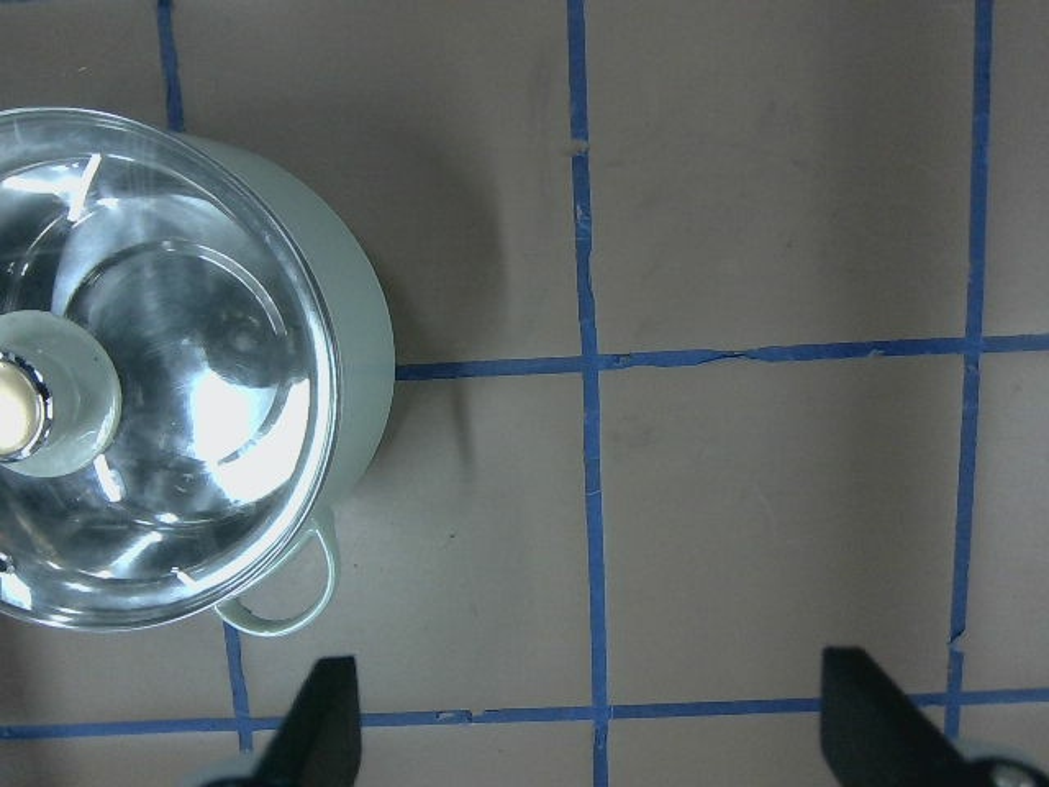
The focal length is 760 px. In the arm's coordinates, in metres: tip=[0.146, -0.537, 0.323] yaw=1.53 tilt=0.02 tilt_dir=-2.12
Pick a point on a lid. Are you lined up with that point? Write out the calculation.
Lid: pixel (133, 238)
Spot straight below the gripper: (558, 433)
Offset right in the image ≈ -0.213 m
Offset up in the image ≈ 0.117 m
Image right, in the arm's axes = (cos(yaw), sin(yaw)) = (cos(1.53), sin(1.53)) = (0.041, 0.999)
Image up, in the arm's axes = (-sin(yaw), cos(yaw)) = (-0.999, 0.041)
Move = offset right × image right + offset up × image up = -0.213 × (0.041, 0.999) + 0.117 × (-0.999, 0.041) = (-0.126, -0.208) m
Goal = tip + move = (0.146, -0.537) + (-0.126, -0.208) = (0.020, -0.745) m
Length of the move = √((-0.126)² + (-0.208)²) = 0.243 m
Lined up (within 0.02 m)? 0.243 ≥ 0.02, so no
